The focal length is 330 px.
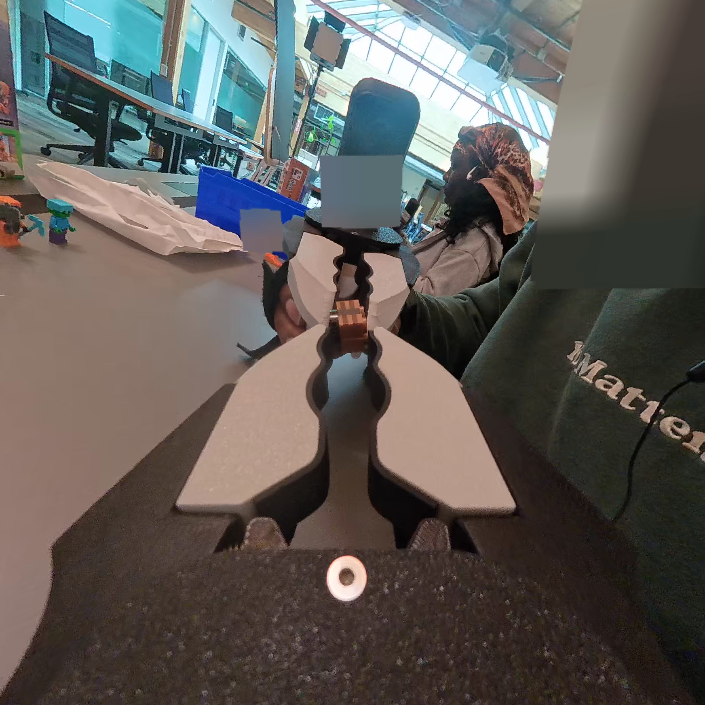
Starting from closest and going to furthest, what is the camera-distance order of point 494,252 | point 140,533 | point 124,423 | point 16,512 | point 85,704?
point 85,704
point 140,533
point 16,512
point 124,423
point 494,252

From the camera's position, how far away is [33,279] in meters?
0.287

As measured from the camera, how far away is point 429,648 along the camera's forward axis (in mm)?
42

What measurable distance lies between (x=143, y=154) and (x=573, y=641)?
569.1 centimetres

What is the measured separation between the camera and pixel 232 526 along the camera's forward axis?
0.060 m

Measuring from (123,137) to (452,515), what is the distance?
3.992m

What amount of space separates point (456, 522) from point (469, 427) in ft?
0.084

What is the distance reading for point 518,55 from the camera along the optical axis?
3.920 meters

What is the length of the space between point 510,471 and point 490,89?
5.434 metres

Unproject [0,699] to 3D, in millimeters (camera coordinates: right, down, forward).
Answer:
(-44, 43, 41)

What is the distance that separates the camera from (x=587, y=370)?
21.2cm

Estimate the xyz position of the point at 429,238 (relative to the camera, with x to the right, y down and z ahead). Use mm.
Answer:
(244, -355, 1020)

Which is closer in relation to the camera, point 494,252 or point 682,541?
point 682,541

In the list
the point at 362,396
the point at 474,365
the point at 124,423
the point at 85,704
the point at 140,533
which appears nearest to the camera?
the point at 85,704

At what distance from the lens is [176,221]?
44.8 cm

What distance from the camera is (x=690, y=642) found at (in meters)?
0.144

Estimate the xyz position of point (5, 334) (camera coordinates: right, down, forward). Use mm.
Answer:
(-239, -12, 226)

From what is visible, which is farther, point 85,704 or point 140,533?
point 140,533

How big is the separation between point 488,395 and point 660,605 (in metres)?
0.156

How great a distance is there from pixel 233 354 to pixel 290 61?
1.175 m

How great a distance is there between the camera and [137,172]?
0.801m

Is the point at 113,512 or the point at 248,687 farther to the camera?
the point at 113,512

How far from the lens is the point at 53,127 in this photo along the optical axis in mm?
3608
